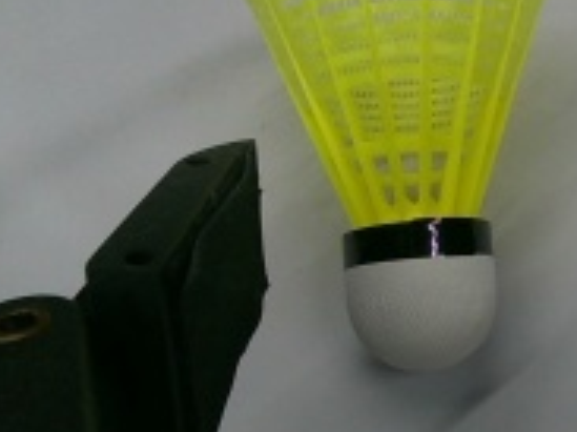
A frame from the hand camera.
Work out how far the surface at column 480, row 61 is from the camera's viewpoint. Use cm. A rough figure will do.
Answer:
11
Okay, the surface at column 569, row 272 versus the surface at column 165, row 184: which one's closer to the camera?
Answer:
surface at column 165, row 184
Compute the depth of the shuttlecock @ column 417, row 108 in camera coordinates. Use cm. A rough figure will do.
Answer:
11
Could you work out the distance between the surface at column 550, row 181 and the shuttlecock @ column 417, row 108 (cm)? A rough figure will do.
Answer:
4
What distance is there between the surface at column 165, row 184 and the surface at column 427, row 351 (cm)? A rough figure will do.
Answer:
5
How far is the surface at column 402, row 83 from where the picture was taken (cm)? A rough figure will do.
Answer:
11
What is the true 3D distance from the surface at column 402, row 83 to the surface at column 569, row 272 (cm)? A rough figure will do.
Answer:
5
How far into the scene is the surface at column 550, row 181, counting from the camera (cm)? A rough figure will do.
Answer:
14
